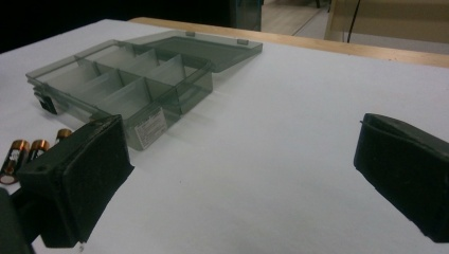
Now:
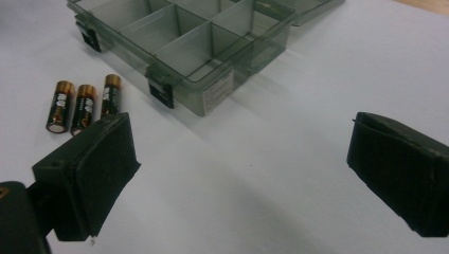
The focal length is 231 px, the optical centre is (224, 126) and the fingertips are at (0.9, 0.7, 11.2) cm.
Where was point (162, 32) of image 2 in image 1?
[108, 91]
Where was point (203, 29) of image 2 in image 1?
[139, 83]
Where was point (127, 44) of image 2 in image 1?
[75, 102]
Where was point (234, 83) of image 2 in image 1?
[167, 120]
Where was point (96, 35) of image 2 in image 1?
[52, 101]
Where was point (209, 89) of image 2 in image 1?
[141, 125]
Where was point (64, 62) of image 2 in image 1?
[21, 127]
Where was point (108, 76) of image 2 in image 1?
[60, 131]
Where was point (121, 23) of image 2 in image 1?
[73, 88]
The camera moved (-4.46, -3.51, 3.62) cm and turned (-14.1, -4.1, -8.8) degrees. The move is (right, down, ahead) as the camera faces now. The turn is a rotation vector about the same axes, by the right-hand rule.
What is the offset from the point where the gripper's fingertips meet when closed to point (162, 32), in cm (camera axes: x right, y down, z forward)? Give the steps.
In image 1: (108, 91)
Lens distortion: small
With the camera's turn undone = (108, 91) rotated by (14.1, 4.1, 8.8) degrees = (131, 14)
Disparity in x = 131 - 162 = -31 px
Pixels from centre = 131 - 224 = -93 px
Depth = (focal length × move right - pixels from centre × move ahead) / disparity = (231 × (-4.46) - (-93) × 3.62) / (-31) = (-1030.26 - (-336.66)) / (-31) = -693.6 / (-31) = 22.4 cm
Right of the camera = (x - centre x) × depth / focal length = (162 - 224) × 22.4 / 231 = -6.0 cm
Down from the camera = (y - centre y) × depth / focal length = (32 - 126) × 22.4 / 231 = -9.1 cm
From the fingertips = (right, down, depth) - fingertips = (-6.0, -9.1, 22.4) - (0.9, 0.7, 11.2) = (-6.9, -9.8, 11.2) cm
Is that point where the fingertips would close? no
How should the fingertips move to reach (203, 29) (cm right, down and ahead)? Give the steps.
In image 1: (139, 83)
Lens distortion: small
With the camera's turn undone = (139, 83) rotated by (14.1, 4.1, 8.8) degrees = (163, 9)
Disparity in x = 163 - 203 = -40 px
Pixels from centre = 163 - 224 = -61 px
Depth = (focal length × move right - pixels from centre × move ahead) / disparity = (231 × (-4.46) - (-61) × 3.62) / (-40) = (-1030.26 - (-220.82)) / (-40) = -809.44 / (-40) = 20.2 cm
Right of the camera = (x - centre x) × depth / focal length = (203 - 224) × 20.2 / 231 = -1.8 cm
Down from the camera = (y - centre y) × depth / focal length = (29 - 126) × 20.2 / 231 = -8.5 cm
From the fingertips = (right, down, depth) - fingertips = (-1.8, -8.5, 20.2) - (0.9, 0.7, 11.2) = (-2.7, -9.2, 9.0) cm
Is that point where the fingertips would close? no
